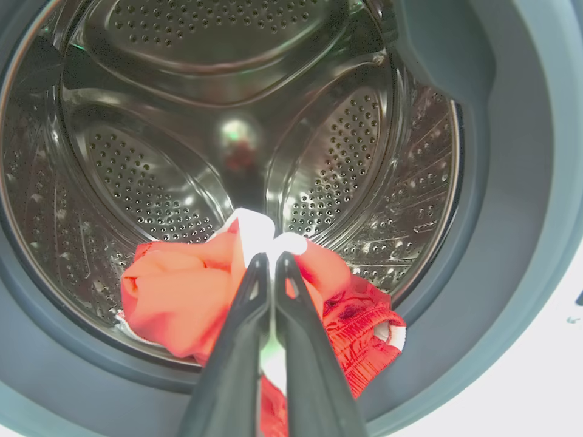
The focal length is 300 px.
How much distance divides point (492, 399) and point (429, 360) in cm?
4.8

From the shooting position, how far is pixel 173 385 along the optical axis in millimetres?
235

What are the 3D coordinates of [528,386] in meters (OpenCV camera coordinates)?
(0.151, 0.108, 0.195)

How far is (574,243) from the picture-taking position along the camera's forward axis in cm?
13.0

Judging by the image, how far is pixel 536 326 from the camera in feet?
0.538

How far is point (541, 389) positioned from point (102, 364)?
12.20 inches

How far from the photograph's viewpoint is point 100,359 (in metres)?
0.220

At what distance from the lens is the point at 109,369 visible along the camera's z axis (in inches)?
8.69

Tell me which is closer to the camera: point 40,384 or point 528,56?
point 528,56

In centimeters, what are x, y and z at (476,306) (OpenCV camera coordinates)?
(10.3, 4.9, 17.2)

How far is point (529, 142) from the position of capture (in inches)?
4.54

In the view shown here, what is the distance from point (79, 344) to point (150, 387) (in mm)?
64

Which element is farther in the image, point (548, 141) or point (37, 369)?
point (37, 369)

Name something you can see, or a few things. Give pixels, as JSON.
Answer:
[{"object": "steel drum", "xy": [155, 152]}, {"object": "clothes", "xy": [173, 297]}]

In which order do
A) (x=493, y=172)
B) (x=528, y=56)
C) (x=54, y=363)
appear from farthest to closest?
(x=54, y=363), (x=493, y=172), (x=528, y=56)

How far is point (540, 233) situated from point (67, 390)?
282mm

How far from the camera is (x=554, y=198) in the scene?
11.9cm

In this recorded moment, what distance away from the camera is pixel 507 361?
0.178 metres
